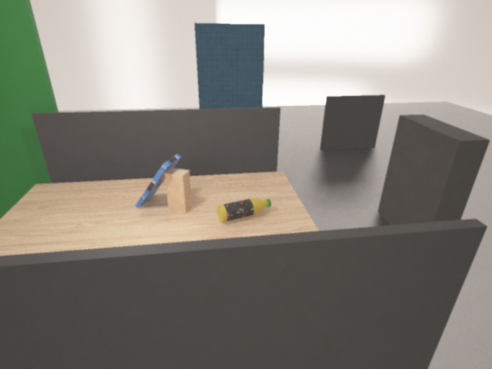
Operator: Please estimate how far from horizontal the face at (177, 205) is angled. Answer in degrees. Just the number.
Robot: 90
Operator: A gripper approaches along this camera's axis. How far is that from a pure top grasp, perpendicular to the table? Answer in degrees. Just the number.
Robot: 64
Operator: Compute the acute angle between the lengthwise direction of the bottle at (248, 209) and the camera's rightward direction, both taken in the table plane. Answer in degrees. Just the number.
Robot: 24
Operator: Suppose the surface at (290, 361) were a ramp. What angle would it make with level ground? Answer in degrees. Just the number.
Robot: 90
